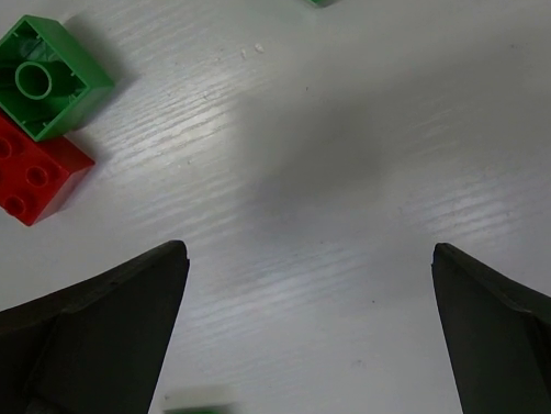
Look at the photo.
<question>To move the green brick at <37, 74> off the picture by the shortest route, should it be slid right or left?</question>
<answer>left</answer>
<question>Looking through the wrist camera, on which side of the gripper would you find the red long lego at <27, 176>: left or right?</question>
<answer>left</answer>
